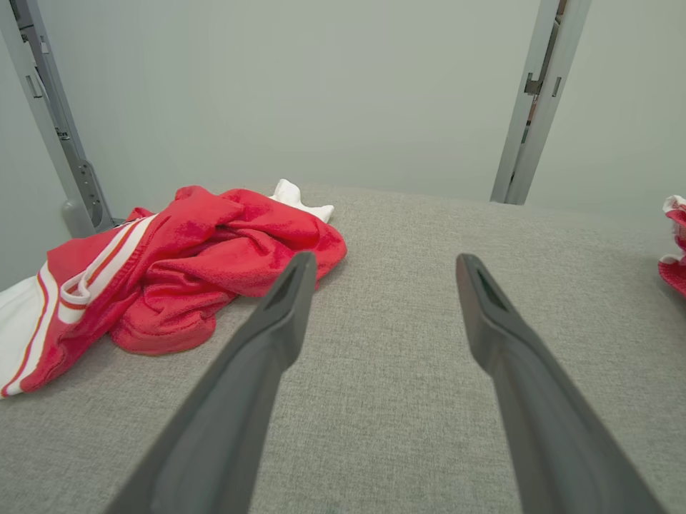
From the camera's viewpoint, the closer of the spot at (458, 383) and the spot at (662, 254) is the spot at (458, 383).
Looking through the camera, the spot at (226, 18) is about 63.9 cm away.
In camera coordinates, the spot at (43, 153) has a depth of 61.2 cm.
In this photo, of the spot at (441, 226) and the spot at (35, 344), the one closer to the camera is the spot at (35, 344).
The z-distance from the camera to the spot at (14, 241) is 58.9 cm.
